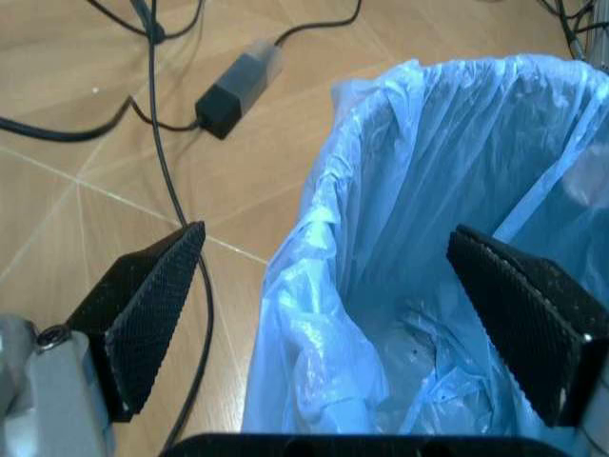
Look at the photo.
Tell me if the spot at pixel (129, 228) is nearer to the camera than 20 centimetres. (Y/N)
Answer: N.
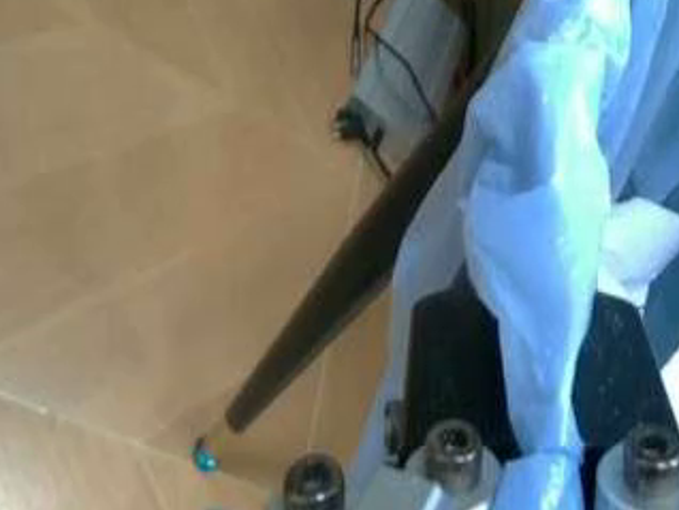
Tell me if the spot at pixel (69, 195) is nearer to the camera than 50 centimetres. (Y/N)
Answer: N.
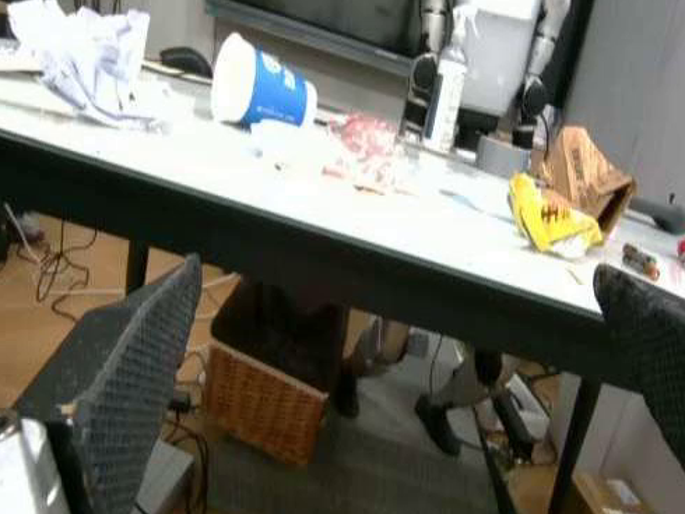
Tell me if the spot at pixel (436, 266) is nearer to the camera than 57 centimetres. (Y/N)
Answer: Y.
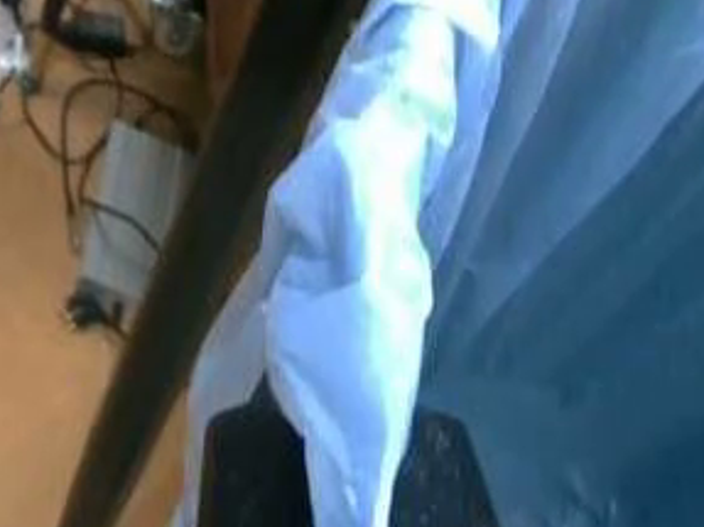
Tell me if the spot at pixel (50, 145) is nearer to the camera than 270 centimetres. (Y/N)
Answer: Y.
